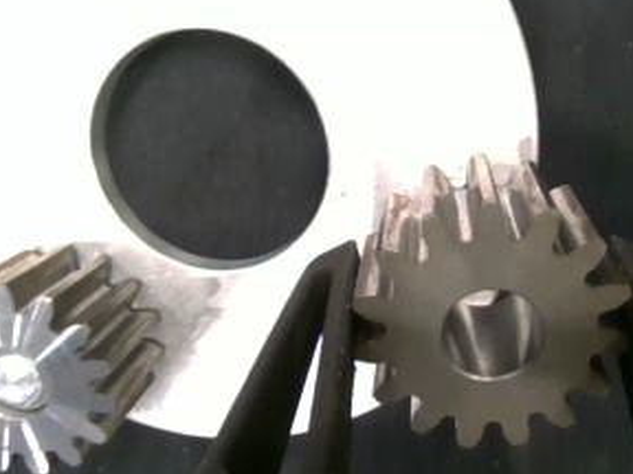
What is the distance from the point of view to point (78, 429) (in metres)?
0.148

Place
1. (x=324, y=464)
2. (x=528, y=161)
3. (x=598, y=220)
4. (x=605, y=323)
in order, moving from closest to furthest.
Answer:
(x=324, y=464), (x=605, y=323), (x=528, y=161), (x=598, y=220)

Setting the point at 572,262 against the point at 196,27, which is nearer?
the point at 572,262

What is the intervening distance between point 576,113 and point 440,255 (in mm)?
69

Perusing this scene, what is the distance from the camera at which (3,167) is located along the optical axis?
16.4cm

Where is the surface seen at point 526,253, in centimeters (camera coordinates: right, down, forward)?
(2.9, 0.2, 9.6)

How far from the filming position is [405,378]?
0.105 metres

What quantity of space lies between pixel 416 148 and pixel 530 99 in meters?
0.025

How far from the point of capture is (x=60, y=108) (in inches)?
6.26

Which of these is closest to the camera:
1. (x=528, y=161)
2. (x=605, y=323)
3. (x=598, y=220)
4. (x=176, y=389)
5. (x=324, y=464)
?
(x=324, y=464)

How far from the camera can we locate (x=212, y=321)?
0.167 m

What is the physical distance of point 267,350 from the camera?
9.5cm

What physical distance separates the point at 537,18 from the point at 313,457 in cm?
10.7

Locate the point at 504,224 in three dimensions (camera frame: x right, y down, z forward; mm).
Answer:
(26, -2, 96)

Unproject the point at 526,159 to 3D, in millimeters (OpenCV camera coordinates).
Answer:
(44, -16, 146)

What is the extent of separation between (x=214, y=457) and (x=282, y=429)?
1.4 centimetres

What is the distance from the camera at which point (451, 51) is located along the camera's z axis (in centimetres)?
14.4

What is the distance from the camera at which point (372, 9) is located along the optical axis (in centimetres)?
14.4

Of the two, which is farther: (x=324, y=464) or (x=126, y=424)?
(x=126, y=424)

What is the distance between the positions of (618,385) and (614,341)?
73 millimetres

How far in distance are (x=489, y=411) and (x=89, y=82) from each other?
10.6 centimetres

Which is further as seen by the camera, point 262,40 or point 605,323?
point 262,40

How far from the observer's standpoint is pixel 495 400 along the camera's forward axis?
10.5 cm
